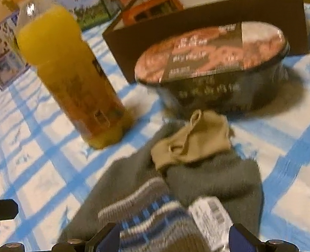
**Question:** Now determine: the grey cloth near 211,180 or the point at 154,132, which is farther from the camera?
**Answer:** The point at 154,132.

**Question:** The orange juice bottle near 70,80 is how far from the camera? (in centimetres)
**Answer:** 36.3 cm, roughly.

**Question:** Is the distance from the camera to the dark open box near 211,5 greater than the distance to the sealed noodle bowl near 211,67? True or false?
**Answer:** true

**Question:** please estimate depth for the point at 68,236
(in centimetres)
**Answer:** Roughly 30.3 cm.

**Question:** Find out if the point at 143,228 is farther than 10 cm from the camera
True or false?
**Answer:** true

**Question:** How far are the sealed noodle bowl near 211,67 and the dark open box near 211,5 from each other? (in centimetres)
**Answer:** It's about 14.2 cm.

